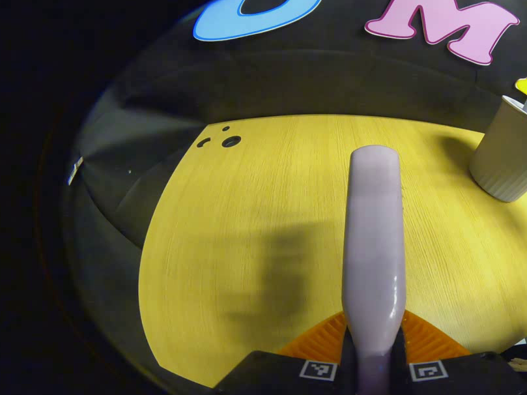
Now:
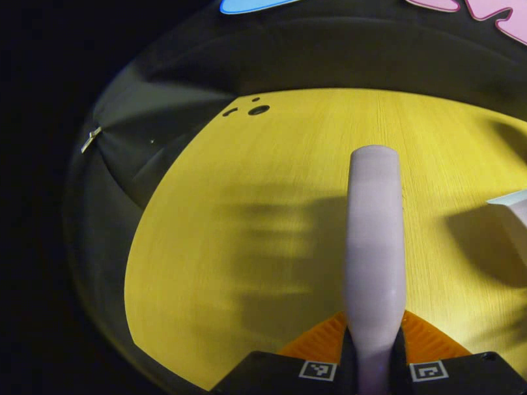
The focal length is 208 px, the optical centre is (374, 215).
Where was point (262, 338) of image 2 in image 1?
[276, 334]
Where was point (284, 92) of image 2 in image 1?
[251, 120]
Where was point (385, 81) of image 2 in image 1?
[342, 105]
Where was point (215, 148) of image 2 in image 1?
[198, 178]
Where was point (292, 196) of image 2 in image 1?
[277, 221]
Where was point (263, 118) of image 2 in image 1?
[236, 146]
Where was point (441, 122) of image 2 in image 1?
[391, 144]
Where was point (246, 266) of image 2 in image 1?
[252, 280]
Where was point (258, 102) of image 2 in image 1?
[228, 130]
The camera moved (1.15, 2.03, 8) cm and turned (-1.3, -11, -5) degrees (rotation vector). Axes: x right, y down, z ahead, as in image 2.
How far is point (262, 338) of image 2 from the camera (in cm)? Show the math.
Same point in image 1: (276, 334)
Lens distortion: too large to triangulate
Depth by eye ≈ 14.6 cm
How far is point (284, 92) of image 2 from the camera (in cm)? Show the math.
Same point in image 1: (251, 120)
Lens distortion: too large to triangulate
Depth by eye ≈ 42.6 cm
